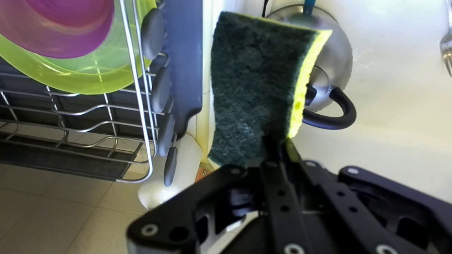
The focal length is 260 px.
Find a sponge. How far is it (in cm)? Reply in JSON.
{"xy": [266, 50], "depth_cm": 13.6}
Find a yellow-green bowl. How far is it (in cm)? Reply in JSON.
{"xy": [94, 73], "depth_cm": 33.9}
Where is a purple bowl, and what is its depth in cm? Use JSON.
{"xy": [58, 28], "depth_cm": 29.0}
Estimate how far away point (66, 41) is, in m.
0.288
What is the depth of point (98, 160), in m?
0.409
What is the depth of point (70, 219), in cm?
45.9
